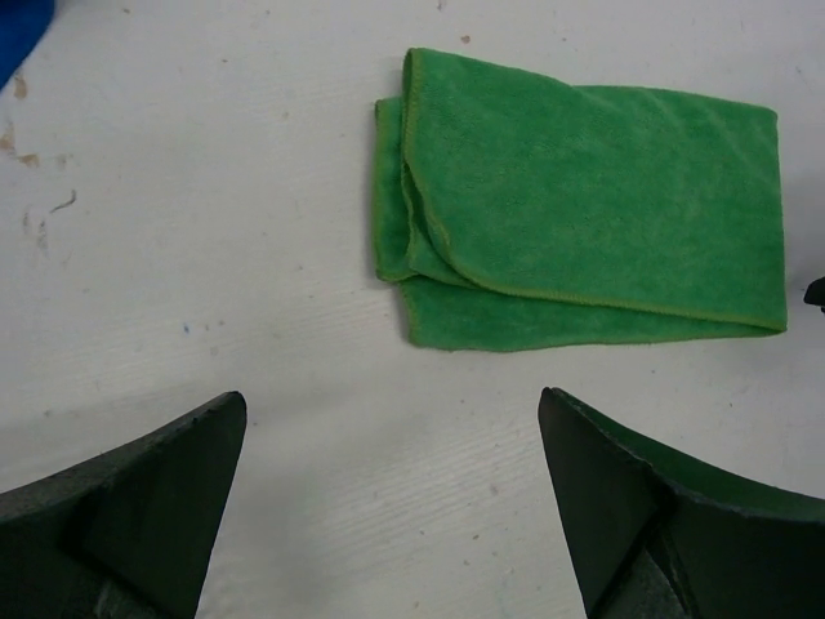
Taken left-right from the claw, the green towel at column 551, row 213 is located 9.2 cm right.
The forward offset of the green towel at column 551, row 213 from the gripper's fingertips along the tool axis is 17.7 cm.
